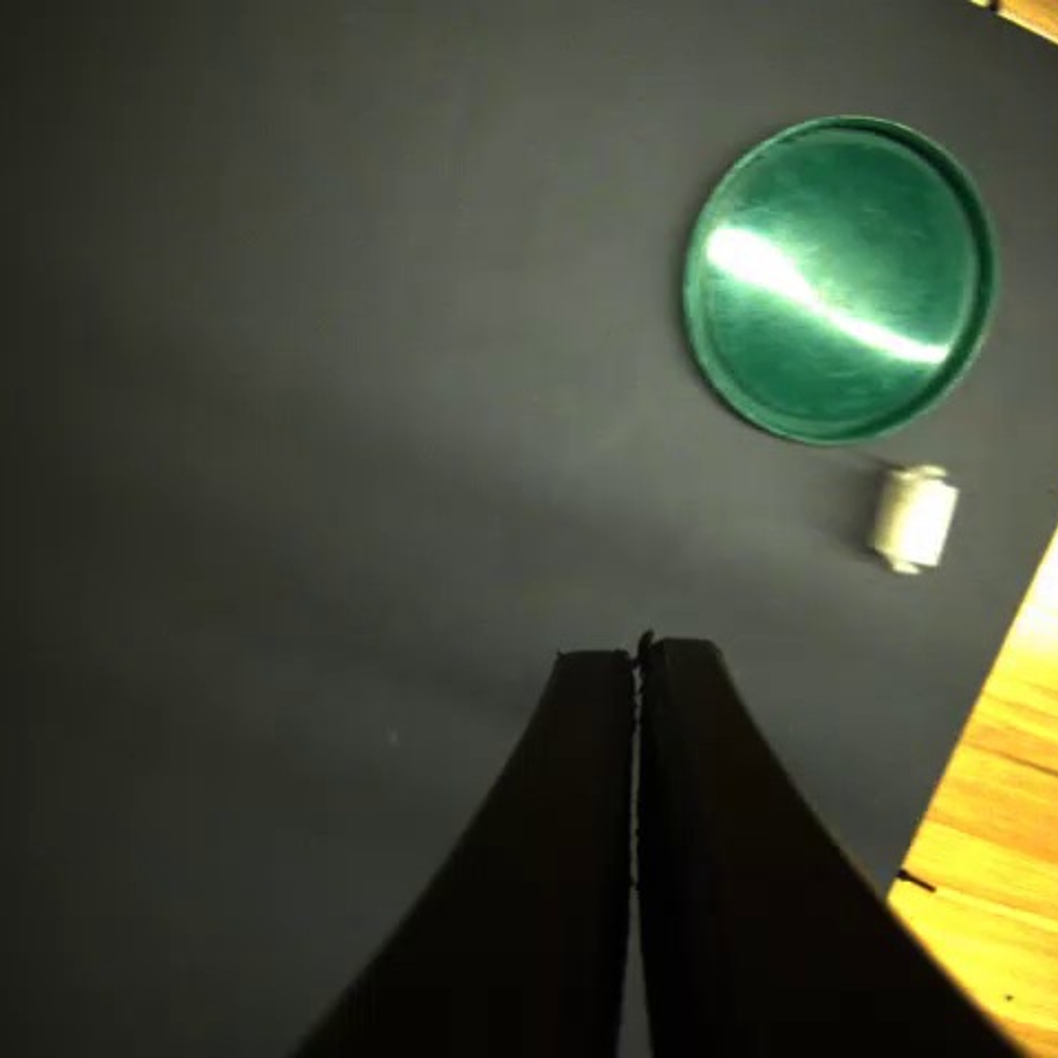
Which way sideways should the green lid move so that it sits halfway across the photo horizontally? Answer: left
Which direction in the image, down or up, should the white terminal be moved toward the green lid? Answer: up
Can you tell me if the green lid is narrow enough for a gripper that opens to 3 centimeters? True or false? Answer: false
